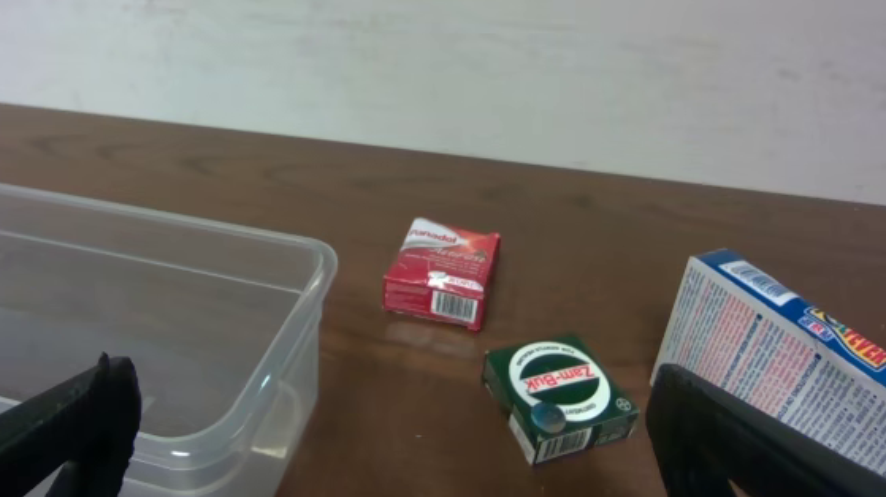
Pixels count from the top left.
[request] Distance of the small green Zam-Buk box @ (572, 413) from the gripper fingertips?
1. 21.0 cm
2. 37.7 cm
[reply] 1.
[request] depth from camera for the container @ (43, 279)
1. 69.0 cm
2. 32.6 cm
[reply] 2.
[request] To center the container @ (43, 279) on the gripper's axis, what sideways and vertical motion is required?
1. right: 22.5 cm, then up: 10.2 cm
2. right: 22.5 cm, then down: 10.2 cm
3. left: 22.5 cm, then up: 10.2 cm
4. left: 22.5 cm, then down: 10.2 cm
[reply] 4.
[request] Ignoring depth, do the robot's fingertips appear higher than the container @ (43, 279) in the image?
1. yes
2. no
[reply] 2.
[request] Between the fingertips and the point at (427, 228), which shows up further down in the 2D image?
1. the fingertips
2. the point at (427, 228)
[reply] 1.
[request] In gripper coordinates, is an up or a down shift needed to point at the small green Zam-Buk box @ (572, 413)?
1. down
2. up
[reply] 1.
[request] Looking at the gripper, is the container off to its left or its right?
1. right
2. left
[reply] 2.
